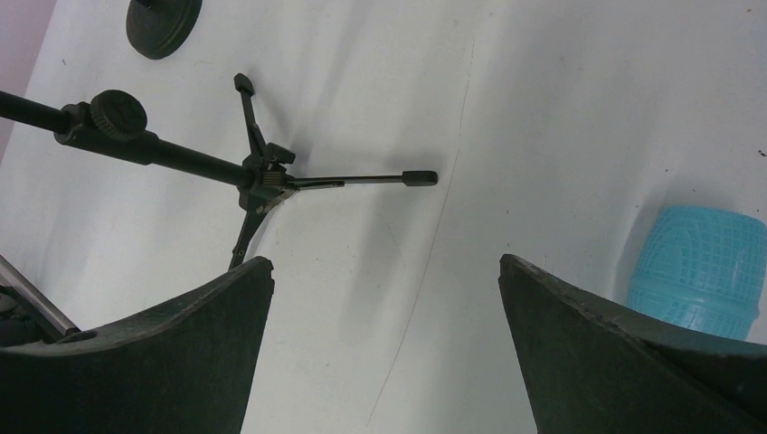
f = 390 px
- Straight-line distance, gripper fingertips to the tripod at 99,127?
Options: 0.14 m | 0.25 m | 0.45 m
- 0.14 m
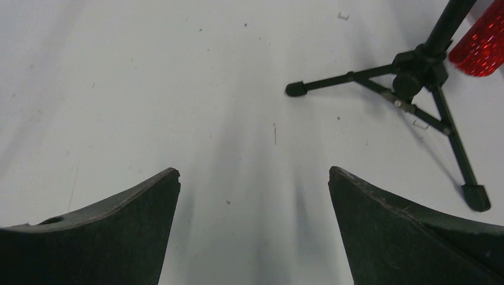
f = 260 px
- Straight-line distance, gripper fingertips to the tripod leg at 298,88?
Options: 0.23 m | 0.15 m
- 0.15 m
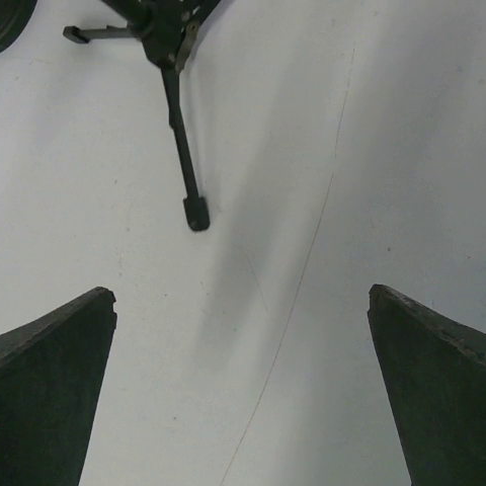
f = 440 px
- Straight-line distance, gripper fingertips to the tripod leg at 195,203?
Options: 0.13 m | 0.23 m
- 0.13 m
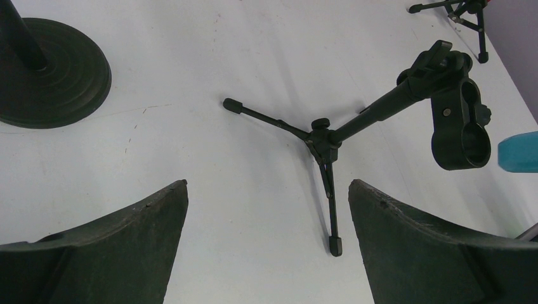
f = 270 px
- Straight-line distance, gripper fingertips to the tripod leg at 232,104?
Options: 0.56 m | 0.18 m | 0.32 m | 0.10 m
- 0.18 m
